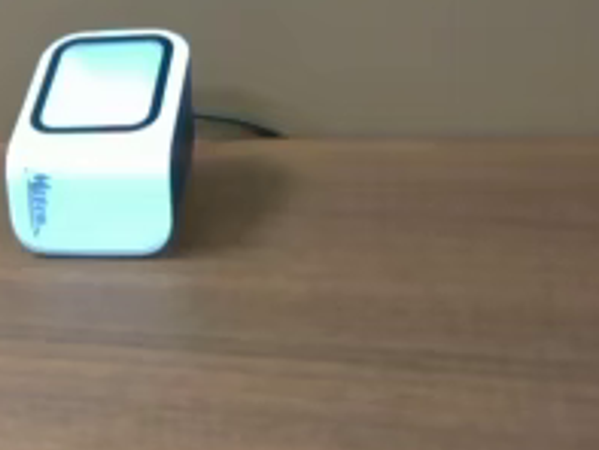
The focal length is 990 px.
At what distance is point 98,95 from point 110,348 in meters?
0.15

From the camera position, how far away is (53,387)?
41.8cm

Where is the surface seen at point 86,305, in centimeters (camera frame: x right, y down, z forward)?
(-10.4, 3.9, 47.4)

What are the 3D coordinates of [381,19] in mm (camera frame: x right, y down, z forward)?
(47, -124, 602)

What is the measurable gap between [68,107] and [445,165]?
0.22m

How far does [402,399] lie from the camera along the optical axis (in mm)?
406

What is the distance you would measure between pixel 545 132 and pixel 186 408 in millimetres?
324

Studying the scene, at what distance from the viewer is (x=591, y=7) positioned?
1.925ft

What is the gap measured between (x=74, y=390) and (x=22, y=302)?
8.2cm

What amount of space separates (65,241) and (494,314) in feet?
0.71

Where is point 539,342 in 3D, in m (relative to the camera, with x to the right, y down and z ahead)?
(0.098, 0.048, 0.439)

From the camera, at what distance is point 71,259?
20.23 inches

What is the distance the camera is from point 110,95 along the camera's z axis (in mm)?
524

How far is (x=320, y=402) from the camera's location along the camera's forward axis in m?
0.41

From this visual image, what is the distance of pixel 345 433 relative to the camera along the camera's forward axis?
0.39 metres

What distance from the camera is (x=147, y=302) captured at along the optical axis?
475 millimetres

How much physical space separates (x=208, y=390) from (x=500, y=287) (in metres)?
0.15

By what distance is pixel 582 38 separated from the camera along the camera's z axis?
0.60 m
